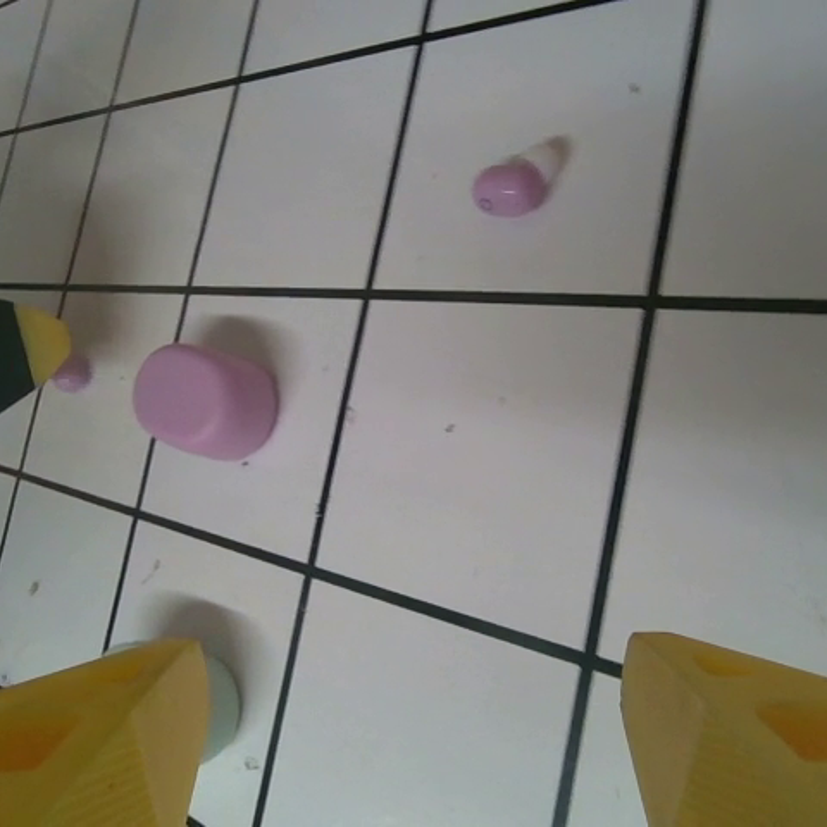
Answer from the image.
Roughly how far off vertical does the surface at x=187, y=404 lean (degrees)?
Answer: 82
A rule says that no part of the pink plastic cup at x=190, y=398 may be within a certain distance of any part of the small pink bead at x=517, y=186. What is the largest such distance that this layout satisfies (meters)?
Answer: 0.098
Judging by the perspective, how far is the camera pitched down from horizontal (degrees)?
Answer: 57
